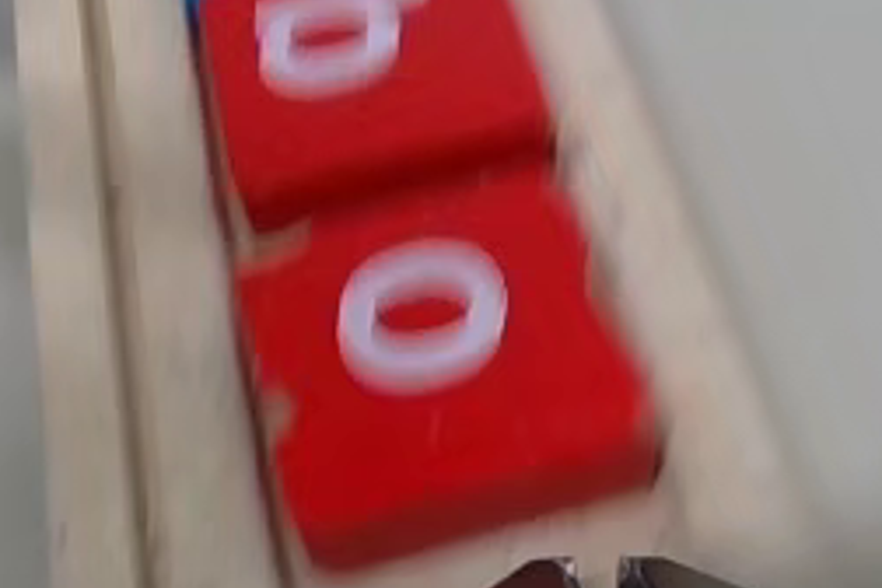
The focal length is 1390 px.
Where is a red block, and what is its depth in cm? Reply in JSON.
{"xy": [435, 344], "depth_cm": 11.1}
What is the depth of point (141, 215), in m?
0.130
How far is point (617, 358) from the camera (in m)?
0.109
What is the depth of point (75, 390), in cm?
12.1
